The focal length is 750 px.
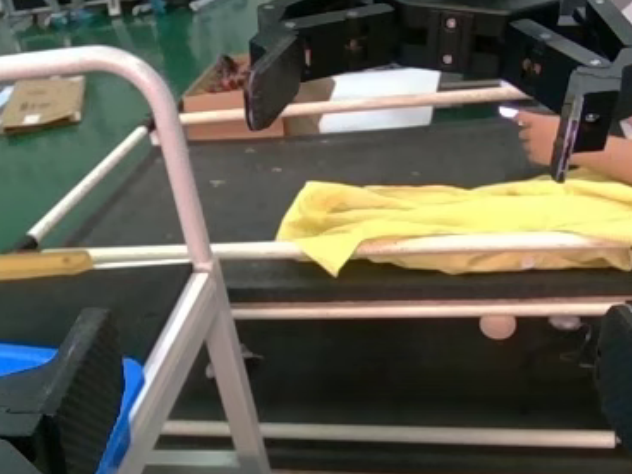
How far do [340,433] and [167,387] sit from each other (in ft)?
2.337

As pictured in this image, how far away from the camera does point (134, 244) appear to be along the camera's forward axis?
143.7 cm

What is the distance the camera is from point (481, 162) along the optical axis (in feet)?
4.623

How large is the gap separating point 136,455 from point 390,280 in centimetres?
63.0

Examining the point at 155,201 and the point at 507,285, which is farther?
the point at 155,201

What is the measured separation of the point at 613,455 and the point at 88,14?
6.401 meters

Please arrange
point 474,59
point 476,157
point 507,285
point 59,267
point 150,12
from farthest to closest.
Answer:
1. point 150,12
2. point 476,157
3. point 507,285
4. point 59,267
5. point 474,59

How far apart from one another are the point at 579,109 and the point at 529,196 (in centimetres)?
94.4

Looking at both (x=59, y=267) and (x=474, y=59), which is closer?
(x=474, y=59)

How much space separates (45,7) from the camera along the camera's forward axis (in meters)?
6.617

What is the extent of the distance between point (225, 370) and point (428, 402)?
698 millimetres

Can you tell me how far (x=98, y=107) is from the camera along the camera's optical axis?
5102 mm

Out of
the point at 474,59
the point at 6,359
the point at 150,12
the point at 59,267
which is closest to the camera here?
the point at 474,59

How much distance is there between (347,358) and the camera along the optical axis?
160.6 centimetres

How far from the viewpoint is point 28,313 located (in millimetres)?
744

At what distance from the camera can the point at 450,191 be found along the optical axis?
126.4cm

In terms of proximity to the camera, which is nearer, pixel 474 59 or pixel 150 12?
pixel 474 59

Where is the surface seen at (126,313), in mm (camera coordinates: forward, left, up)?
(743, 190, -77)

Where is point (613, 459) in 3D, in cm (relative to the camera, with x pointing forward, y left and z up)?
(126.7, -51.6, -38.6)

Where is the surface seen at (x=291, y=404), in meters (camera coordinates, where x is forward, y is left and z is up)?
(1.486, 0.050, -0.338)

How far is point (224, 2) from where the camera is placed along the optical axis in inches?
274.49

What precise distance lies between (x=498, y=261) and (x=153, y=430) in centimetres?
64.5

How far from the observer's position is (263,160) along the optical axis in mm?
1664
